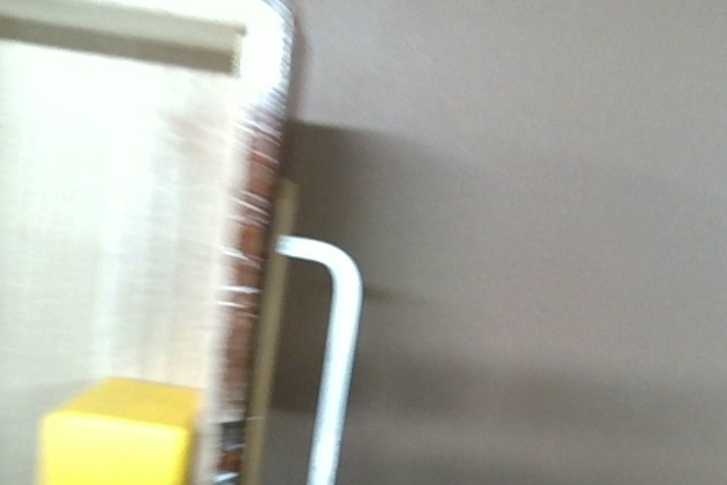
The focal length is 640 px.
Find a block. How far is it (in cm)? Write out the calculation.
Location: (112, 444)
Edges: (39, 453), (189, 470)
Span in pixels = √((189 − 39)² + (470 − 453)²) = 151 px
True span ≈ 5.6 cm
Distance from the camera = focal length × true span / span in pixels = 640 × 5.6 / 151 = 23.7 cm
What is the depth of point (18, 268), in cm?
26.3
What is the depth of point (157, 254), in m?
0.272
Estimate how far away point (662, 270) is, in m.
0.382
